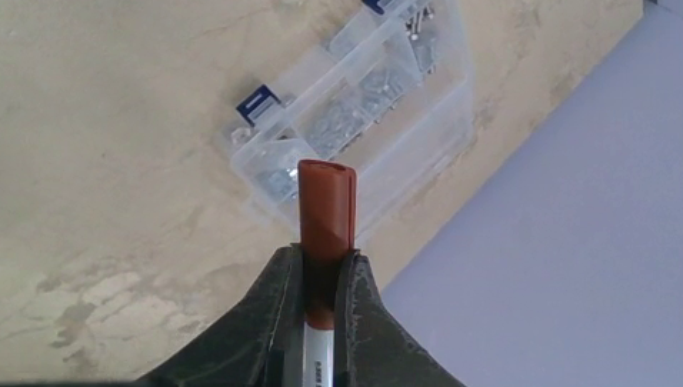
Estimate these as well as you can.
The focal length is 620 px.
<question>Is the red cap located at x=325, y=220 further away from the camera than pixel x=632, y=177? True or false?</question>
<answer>false</answer>
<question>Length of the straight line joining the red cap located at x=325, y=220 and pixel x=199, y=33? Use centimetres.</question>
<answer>Taking depth into account, the red cap located at x=325, y=220 and pixel x=199, y=33 are 26.3 centimetres apart.</answer>
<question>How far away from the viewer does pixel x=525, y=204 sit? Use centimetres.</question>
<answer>The camera is separated from pixel x=525, y=204 by 78.0 centimetres.</answer>
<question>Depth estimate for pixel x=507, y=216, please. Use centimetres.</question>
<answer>The estimated depth of pixel x=507, y=216 from the camera is 78.4 centimetres.</answer>
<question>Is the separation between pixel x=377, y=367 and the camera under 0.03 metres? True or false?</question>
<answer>false</answer>
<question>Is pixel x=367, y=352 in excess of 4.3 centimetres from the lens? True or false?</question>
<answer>true</answer>
